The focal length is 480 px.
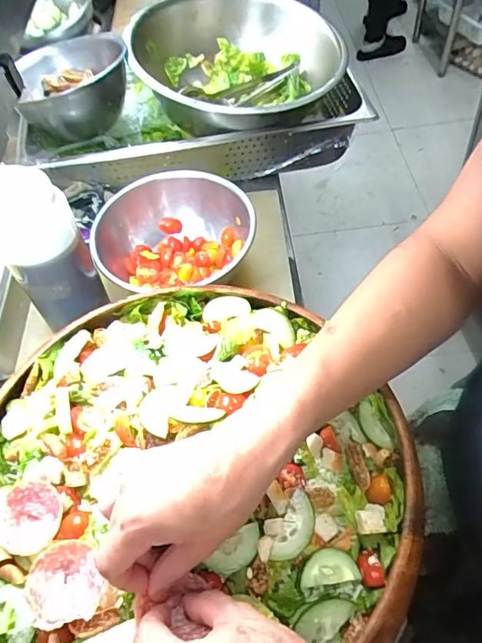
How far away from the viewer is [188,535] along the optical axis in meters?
0.293

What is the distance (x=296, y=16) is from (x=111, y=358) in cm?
66.8

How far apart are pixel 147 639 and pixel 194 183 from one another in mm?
500

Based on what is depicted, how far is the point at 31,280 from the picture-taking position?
1.559 ft

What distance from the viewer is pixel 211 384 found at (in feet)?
1.373

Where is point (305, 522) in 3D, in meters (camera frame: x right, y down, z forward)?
(0.047, 0.145, 0.345)

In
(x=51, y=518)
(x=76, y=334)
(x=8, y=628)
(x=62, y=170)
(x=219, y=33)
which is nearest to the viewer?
(x=8, y=628)

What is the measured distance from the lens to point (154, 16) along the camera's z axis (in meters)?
0.756

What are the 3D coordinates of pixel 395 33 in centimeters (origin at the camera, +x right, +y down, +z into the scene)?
(79.9, -149.0, 246.5)

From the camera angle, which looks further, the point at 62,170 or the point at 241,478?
the point at 62,170

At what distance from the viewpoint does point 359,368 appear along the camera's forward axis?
0.347 meters

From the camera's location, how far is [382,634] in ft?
1.012

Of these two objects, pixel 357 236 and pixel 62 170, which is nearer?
pixel 62 170

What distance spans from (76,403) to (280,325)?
7.83 inches

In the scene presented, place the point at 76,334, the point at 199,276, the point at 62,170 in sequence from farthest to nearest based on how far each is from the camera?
the point at 62,170 > the point at 199,276 > the point at 76,334

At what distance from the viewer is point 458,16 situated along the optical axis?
2.343 meters

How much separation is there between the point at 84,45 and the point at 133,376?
56.7cm

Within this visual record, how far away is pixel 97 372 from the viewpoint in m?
0.439

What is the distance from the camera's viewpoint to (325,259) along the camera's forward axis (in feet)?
5.793

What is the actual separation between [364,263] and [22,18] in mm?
1312

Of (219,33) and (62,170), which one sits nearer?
(62,170)

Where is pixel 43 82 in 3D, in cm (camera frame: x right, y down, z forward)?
(-30.6, -37.0, 73.9)

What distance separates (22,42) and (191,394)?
788 mm
